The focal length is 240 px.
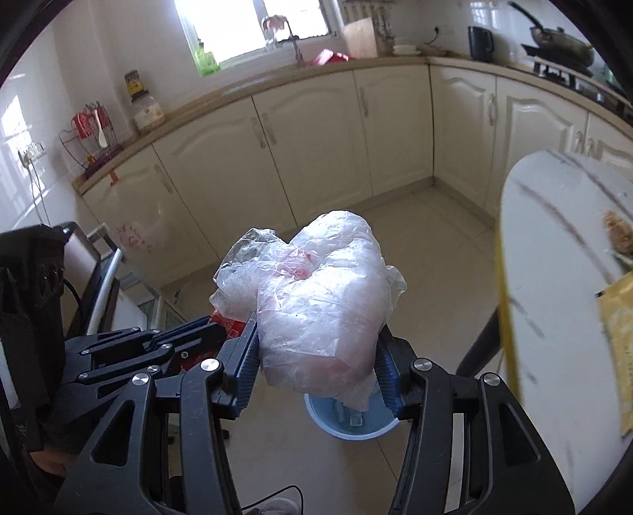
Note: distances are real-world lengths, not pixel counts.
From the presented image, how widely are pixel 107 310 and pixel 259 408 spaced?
56.3 centimetres

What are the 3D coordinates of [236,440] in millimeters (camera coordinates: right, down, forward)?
(-256, 618, 612)

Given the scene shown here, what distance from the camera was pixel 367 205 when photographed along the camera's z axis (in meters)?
1.24

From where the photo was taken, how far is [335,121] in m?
0.89

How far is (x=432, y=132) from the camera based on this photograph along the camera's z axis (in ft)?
3.45

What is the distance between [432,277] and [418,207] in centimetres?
46.8

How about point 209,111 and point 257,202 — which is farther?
point 257,202

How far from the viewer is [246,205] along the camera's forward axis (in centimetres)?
101.3

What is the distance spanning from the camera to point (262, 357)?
0.10m

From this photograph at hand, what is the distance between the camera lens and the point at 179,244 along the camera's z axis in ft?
3.31

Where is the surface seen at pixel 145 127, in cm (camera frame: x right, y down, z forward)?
(-87.2, -66.0, 91.9)

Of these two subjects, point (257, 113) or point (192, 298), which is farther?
point (192, 298)

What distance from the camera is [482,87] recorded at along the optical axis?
1.961 ft

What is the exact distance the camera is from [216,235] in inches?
41.58

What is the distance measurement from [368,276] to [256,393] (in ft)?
2.65

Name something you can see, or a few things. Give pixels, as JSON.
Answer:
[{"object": "blue trash bin", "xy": [348, 420]}, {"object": "dark table leg", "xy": [479, 345]}, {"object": "yellow packet", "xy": [617, 341]}, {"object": "round marble table", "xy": [554, 285]}, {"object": "crumpled clear plastic bag", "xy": [313, 301]}]

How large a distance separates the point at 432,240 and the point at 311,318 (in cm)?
108.3

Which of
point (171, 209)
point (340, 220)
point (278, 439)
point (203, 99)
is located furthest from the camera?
point (203, 99)
